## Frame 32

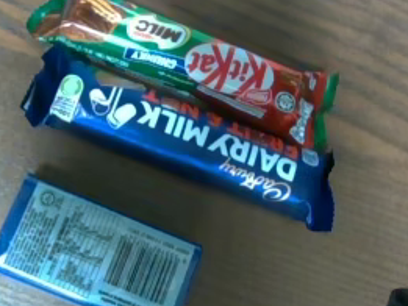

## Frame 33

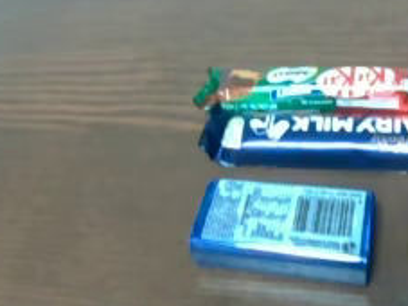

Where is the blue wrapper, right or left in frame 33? Right
